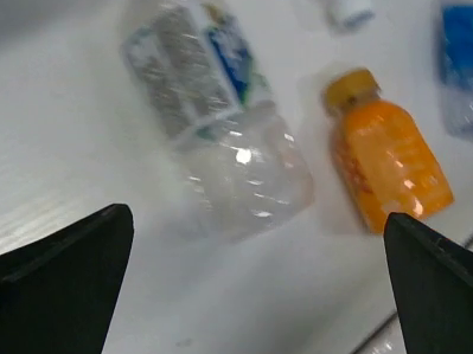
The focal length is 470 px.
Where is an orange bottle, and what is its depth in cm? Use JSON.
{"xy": [389, 168], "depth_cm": 30.6}
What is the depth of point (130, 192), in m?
0.30
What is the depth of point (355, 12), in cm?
36.5
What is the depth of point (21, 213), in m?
0.27
